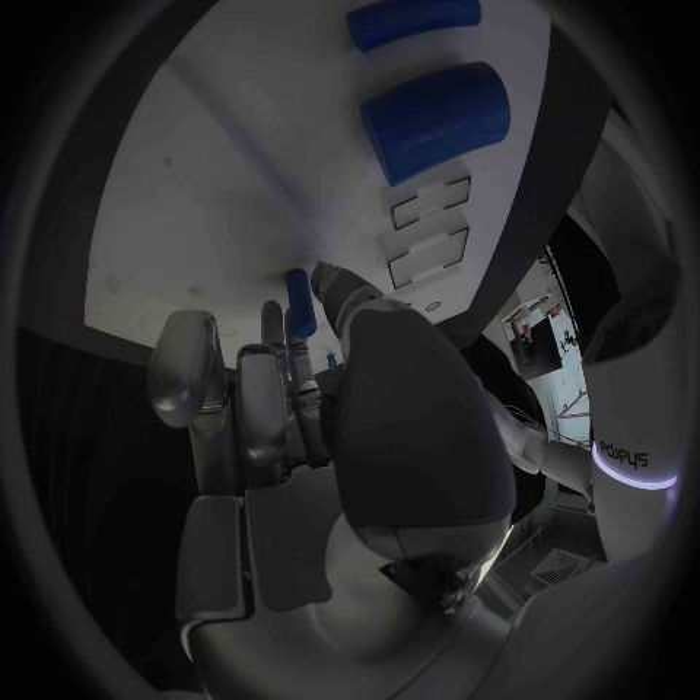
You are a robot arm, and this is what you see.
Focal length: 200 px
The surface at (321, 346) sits twenty-nine centimetres from the camera.
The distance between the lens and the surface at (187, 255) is ten centimetres.
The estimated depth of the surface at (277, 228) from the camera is eleven centimetres.
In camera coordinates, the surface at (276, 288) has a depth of fifteen centimetres.
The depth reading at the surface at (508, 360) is one hundred twenty-two centimetres.
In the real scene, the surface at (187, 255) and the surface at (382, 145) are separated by twelve centimetres, point to point.
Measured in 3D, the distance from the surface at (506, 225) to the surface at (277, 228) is twenty-two centimetres.
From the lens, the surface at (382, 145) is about six centimetres away.
